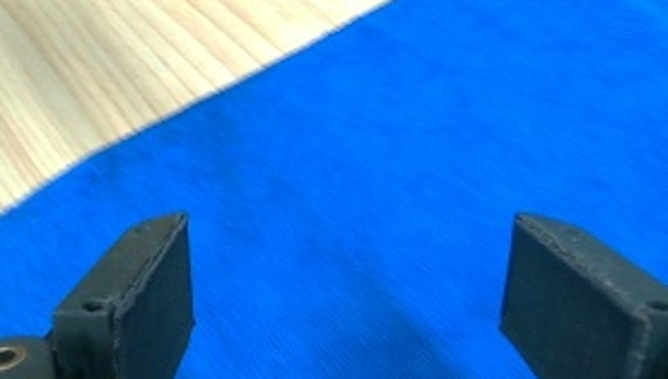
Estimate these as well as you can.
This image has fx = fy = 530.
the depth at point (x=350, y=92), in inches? About 7.7 in
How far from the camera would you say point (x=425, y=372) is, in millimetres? About 137 mm
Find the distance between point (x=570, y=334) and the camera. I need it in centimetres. About 7.9 cm
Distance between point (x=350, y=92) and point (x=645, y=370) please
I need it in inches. About 5.7 in
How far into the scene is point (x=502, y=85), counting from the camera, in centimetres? About 19.5 cm
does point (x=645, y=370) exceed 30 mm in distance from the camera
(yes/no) Yes
